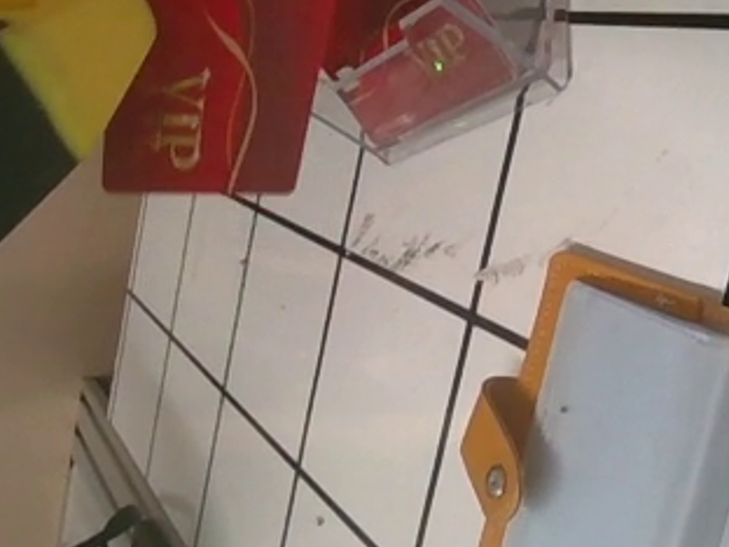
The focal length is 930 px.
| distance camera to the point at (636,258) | 247 mm |
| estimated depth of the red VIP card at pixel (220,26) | 228 mm |
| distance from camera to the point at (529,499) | 260 mm |
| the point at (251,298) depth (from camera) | 475 mm |
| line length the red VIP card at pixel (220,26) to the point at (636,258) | 124 mm |
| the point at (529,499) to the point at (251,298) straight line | 245 mm |
